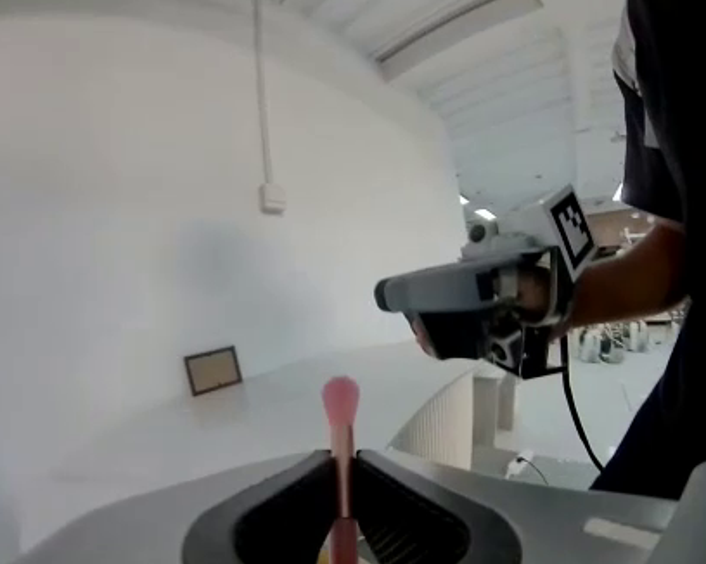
Prompt: If I'm looking through this camera, how far away is pixel (526,125)?
Response: In camera coordinates, pixel (526,125) has a depth of 2.51 m.

Prompt: Determine whether pixel (173,405) or pixel (374,331) is closer to the camera.
Response: Checking pixel (173,405) against pixel (374,331), the one with less depth is pixel (173,405).

Prompt: Relative to the camera, is pixel (545,288) farther off than pixel (246,196)? (Y/N)
Response: N

Prompt: Looking at this photo, is pixel (454,208) or pixel (468,141) farther from where the picture was taken?
Response: Of pixel (454,208) and pixel (468,141), the camera is farther from pixel (468,141).

